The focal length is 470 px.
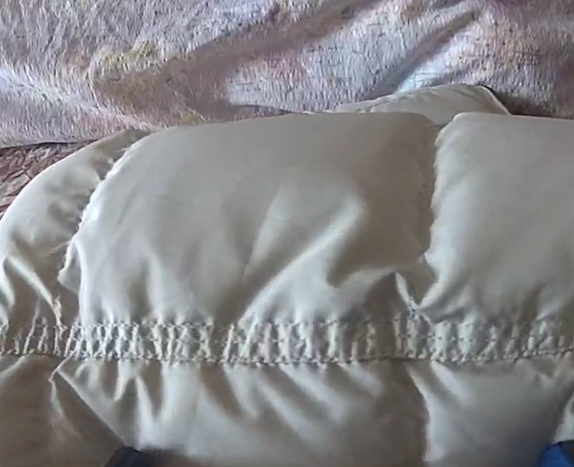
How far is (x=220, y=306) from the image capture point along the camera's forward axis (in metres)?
0.11

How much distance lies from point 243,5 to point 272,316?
8.81 inches

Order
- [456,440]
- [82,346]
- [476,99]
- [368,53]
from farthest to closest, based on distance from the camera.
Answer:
[368,53], [476,99], [82,346], [456,440]

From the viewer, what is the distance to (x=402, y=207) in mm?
109

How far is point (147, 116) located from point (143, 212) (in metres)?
0.19

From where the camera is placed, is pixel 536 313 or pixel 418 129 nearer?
pixel 536 313

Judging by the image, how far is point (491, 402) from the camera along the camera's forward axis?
3.58 inches

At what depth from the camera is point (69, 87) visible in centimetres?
28.2

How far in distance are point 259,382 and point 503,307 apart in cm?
5.6

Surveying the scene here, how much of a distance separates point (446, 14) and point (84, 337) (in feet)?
0.79

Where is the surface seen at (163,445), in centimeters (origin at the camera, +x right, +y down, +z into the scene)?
(-3.1, 4.9, 10.2)

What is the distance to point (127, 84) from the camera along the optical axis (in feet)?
0.92

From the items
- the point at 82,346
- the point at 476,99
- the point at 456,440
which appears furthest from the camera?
the point at 476,99

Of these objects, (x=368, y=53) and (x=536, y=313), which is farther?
(x=368, y=53)

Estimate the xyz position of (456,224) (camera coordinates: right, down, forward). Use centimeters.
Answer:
(3.8, -0.3, 10.2)

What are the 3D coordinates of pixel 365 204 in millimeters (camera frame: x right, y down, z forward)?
(18, -7, 109)

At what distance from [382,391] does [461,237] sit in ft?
0.12

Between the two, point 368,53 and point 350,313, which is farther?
point 368,53

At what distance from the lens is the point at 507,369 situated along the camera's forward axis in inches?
3.62

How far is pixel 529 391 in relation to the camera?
0.09 metres

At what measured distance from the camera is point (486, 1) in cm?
23.6

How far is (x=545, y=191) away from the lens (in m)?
0.10
